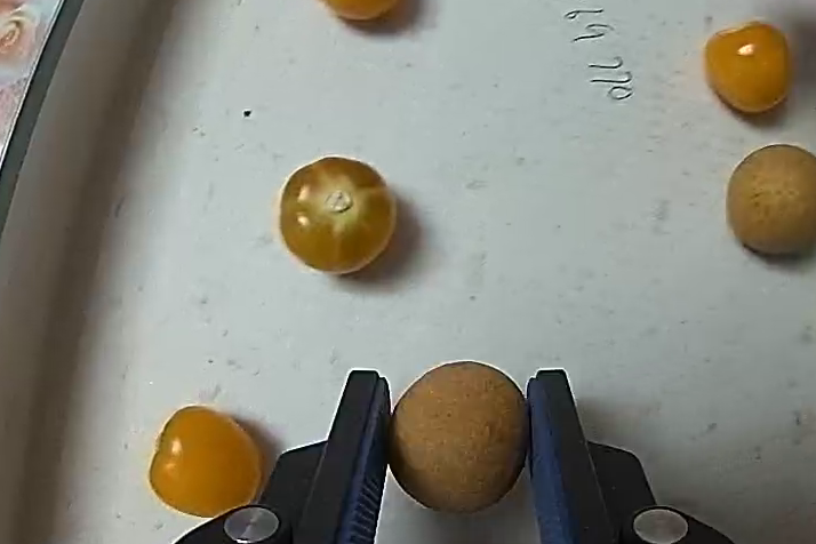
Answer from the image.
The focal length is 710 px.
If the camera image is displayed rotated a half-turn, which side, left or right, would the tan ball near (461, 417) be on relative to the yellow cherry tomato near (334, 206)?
Left
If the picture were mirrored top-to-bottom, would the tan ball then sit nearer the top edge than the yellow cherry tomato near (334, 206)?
Yes
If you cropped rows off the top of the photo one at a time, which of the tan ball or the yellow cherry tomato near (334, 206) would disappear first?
The yellow cherry tomato
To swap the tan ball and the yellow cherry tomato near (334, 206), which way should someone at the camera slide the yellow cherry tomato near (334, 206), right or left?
Right
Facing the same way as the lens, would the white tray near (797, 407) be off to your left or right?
Right
